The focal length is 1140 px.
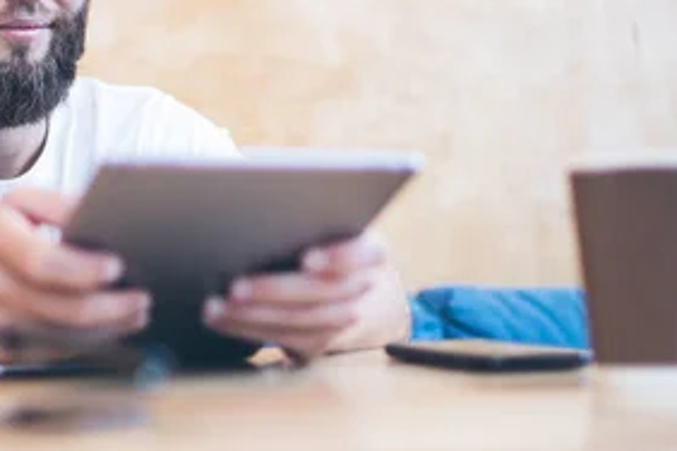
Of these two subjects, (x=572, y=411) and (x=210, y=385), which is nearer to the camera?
(x=572, y=411)

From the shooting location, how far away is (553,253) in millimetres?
2302

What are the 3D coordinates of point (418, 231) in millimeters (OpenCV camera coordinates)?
(150, 11, 2175)

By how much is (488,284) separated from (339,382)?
151 centimetres

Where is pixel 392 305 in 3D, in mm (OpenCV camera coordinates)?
(54, 81, 1165)

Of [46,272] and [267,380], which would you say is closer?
[46,272]

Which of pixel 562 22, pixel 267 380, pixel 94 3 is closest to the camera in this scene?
pixel 267 380

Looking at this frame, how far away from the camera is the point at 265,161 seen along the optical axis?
605 millimetres

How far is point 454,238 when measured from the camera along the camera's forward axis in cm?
221

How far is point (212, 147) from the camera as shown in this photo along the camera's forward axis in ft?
5.10

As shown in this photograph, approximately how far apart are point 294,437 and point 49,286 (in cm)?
22

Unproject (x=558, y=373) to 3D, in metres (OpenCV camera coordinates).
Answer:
(0.15, 0.10, 0.82)

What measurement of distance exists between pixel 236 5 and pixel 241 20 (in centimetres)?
3

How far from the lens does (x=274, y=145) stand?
207cm

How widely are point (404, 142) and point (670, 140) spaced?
0.60 metres

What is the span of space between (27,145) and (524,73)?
1.13 meters

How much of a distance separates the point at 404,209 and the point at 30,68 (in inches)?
36.0

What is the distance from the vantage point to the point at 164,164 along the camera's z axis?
569mm

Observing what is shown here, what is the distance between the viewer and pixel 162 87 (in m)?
1.98

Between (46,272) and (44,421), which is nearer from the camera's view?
(44,421)

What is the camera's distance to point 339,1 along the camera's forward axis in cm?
211

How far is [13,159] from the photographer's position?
1452 millimetres

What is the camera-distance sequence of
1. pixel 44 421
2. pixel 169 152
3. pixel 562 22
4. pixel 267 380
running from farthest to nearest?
pixel 562 22, pixel 169 152, pixel 267 380, pixel 44 421
